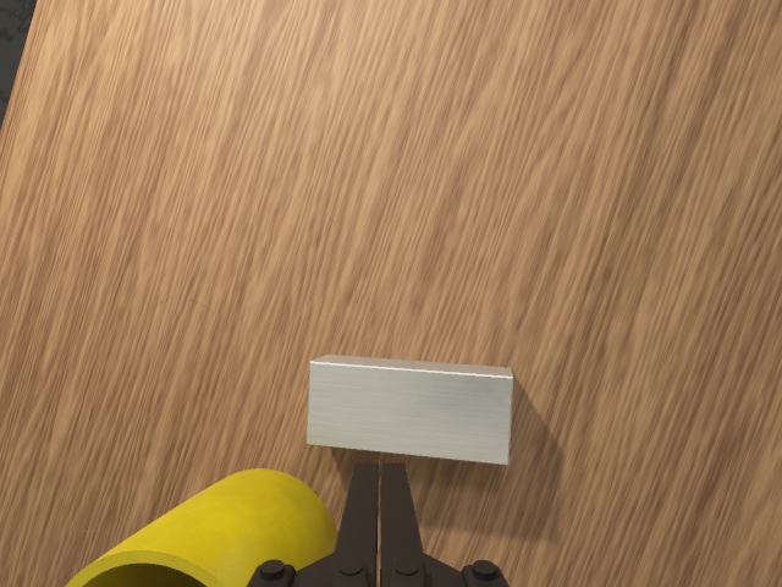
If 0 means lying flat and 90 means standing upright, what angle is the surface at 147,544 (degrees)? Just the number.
89

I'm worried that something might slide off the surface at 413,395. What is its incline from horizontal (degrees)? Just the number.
0

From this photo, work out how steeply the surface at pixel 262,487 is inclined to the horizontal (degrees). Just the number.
87

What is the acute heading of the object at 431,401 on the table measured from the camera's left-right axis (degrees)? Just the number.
3

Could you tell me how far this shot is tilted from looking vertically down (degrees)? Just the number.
10

